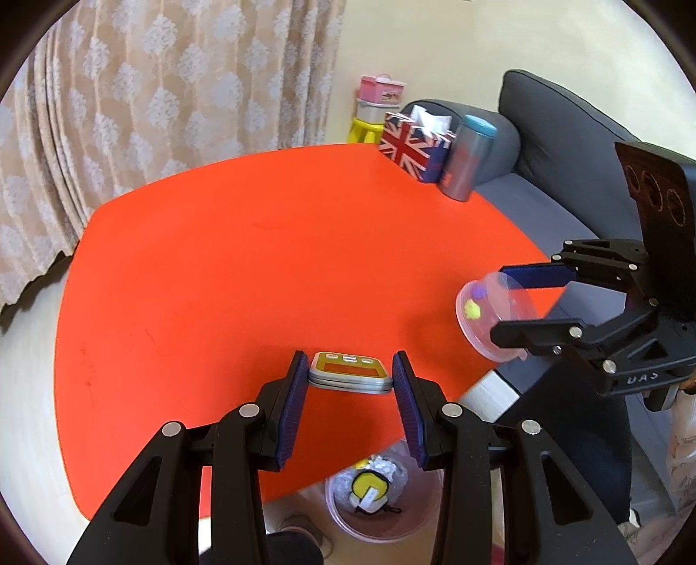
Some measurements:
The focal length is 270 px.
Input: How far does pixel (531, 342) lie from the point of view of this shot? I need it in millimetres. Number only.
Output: 115
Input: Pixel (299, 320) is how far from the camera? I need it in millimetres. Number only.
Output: 245
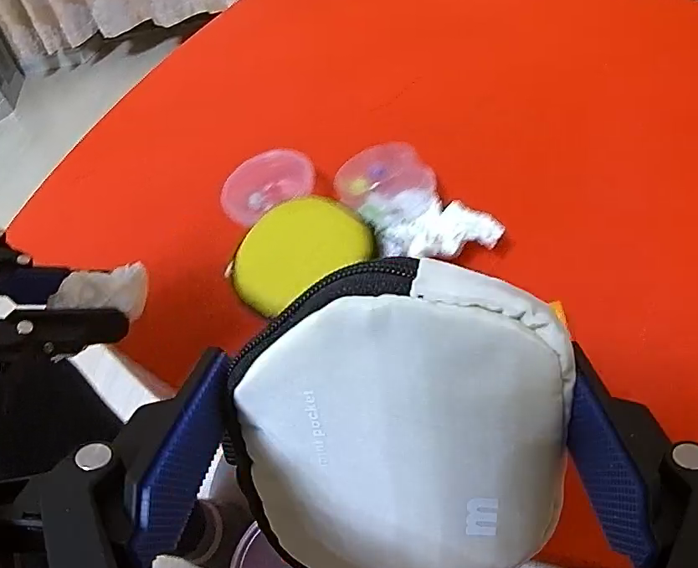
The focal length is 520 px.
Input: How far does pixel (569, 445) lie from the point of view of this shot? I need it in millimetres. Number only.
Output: 102
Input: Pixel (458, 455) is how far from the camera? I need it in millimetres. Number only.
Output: 102
